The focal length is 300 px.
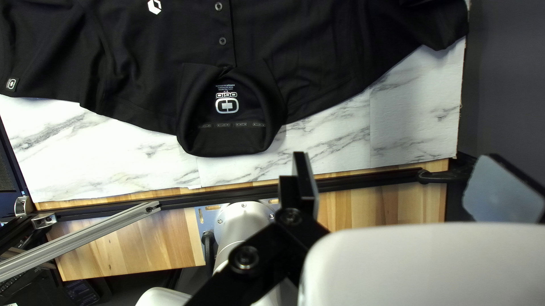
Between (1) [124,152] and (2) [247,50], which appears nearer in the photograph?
(2) [247,50]

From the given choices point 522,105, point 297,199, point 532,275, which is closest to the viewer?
point 532,275

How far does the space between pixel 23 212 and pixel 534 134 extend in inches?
33.42

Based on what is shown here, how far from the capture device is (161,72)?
18.60 inches

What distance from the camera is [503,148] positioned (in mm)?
500

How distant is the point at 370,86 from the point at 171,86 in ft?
1.067

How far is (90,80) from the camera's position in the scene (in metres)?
0.468

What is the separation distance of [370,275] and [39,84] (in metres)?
0.569

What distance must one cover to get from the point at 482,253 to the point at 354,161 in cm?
48.0

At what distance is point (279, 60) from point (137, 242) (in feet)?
1.408

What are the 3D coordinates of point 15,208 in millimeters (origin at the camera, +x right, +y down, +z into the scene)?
(-443, 97, 529)

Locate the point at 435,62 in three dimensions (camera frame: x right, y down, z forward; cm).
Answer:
(27.5, -14.9, 48.6)

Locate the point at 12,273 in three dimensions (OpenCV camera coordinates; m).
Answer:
(-0.328, 0.155, 0.386)

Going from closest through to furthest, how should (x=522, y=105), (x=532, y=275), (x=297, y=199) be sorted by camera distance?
1. (x=532, y=275)
2. (x=297, y=199)
3. (x=522, y=105)

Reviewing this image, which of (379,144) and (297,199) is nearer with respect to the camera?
(297,199)

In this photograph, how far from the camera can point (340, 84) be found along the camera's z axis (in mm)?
492

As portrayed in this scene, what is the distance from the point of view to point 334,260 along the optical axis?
0.069m

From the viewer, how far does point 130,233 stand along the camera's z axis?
0.569 metres

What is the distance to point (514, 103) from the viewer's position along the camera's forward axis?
47.2 centimetres

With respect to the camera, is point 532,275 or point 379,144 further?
point 379,144

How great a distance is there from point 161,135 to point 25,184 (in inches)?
10.42

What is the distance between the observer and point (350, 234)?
0.075 metres

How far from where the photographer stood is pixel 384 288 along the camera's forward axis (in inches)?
2.45
